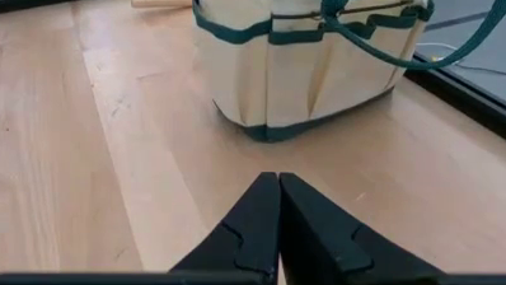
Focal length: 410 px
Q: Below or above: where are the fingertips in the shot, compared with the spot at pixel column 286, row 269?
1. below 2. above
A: 2
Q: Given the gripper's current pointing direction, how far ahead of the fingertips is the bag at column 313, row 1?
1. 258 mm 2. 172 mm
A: 2
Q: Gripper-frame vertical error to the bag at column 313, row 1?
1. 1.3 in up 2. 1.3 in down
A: 1
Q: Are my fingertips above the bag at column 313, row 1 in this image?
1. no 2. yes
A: 1
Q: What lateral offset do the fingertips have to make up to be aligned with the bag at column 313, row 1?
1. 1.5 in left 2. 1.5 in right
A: 2
